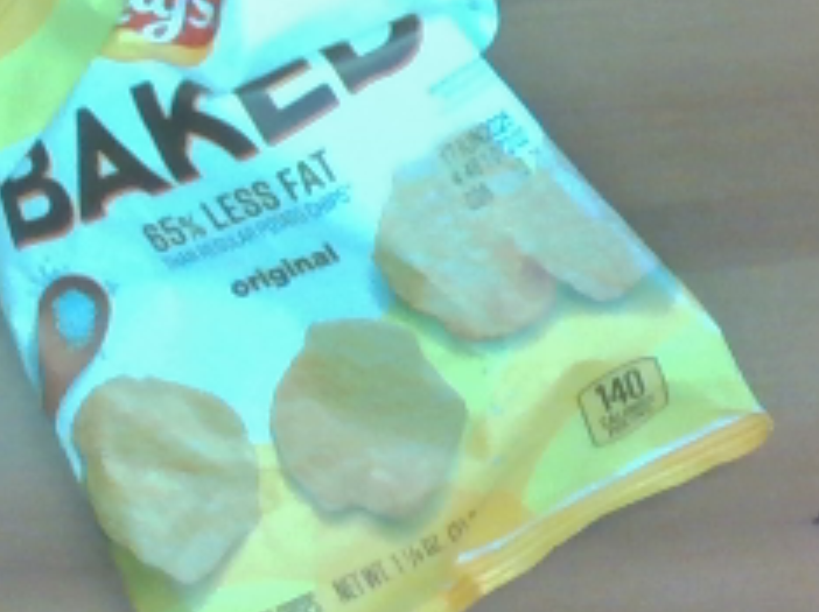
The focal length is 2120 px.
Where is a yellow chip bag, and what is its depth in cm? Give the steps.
Pixel: (355, 354)
Edges: (38, 383), (547, 141)
Size in pixels = sqrt((547 - 38)**2 + (383 - 141)**2) = 564 px
Physical size ~ 11.7 cm
Distance from the camera = focal length * physical size / size in pixels = 2120 * 11.7 / 564 = 44.0 cm
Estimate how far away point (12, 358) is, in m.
0.465
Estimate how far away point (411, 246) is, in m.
0.430
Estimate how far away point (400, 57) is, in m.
0.433
